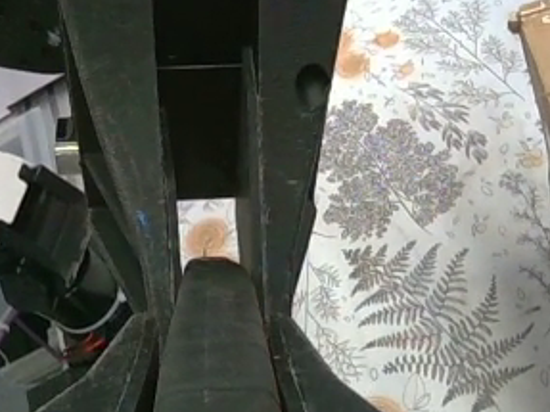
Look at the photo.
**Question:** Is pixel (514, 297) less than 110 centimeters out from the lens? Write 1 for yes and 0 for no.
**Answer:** 1

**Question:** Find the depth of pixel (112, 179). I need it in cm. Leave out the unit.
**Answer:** 17.5

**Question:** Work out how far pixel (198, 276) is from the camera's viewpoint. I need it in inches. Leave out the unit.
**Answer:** 5.9

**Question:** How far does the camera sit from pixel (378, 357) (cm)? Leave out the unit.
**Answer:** 50.9

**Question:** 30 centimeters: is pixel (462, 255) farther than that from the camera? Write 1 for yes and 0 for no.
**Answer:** 1

